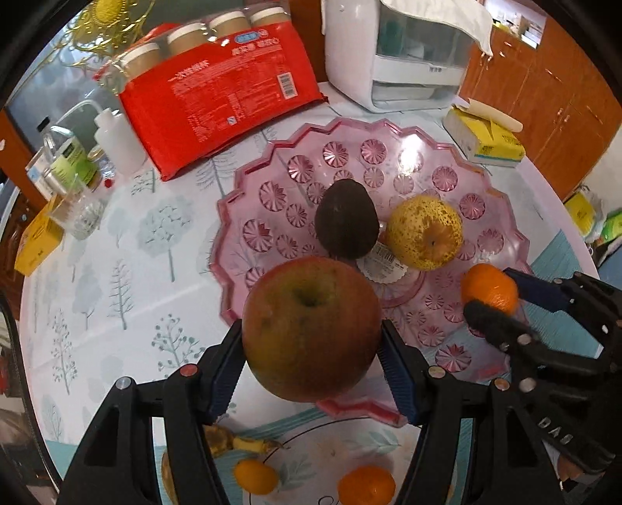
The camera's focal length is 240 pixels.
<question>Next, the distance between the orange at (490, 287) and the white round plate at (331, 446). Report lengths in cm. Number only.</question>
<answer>17.1</answer>
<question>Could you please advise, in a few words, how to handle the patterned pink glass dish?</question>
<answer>Gently, as glass can break.</answer>
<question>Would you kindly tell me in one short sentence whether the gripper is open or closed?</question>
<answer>The gripper's jaws are open, apart from each other around the apple.</answer>
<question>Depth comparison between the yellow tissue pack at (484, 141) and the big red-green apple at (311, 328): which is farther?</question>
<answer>yellow tissue pack</answer>
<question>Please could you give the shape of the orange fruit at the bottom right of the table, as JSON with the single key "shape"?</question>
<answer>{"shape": "round"}</answer>
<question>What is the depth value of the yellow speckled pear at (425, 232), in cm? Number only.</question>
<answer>17.3</answer>
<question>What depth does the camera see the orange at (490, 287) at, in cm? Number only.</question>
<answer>11.3</answer>
